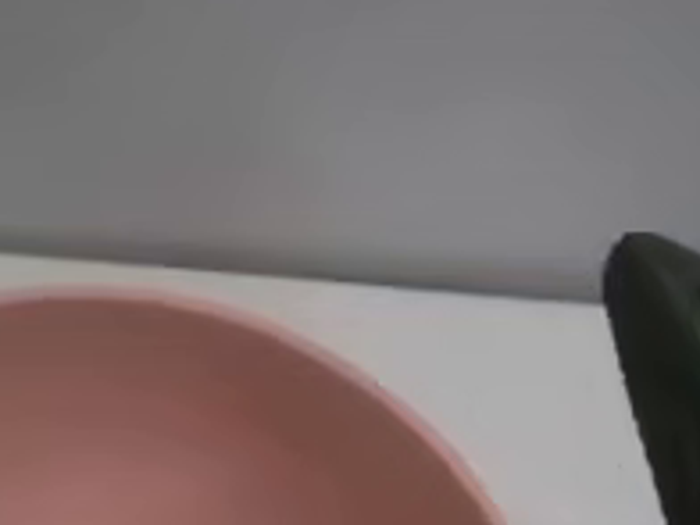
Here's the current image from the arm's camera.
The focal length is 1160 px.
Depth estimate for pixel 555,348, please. 31.6 centimeters.
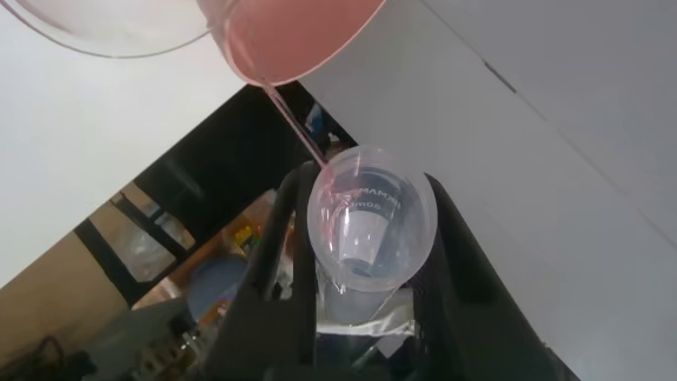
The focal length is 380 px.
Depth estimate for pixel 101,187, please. 34.1 centimeters.
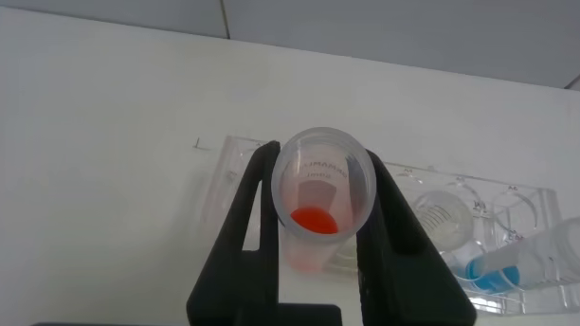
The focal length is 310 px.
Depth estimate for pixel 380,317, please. 7.3 centimeters.
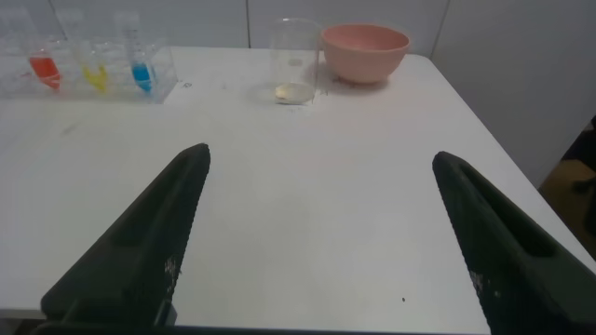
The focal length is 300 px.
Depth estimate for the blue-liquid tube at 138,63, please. 43.7 centimeters.
